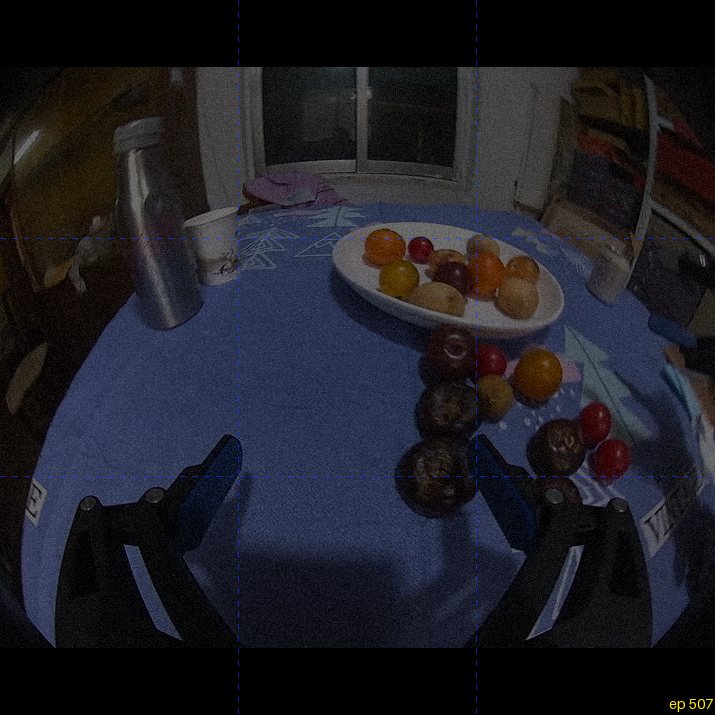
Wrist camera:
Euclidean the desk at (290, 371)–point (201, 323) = 4.8 in.
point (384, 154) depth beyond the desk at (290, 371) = 37.2 in.
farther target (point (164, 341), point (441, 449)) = Point (164, 341).
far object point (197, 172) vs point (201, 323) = Point (197, 172).
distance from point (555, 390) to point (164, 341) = 13.2 in.
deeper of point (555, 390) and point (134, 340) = Point (134, 340).
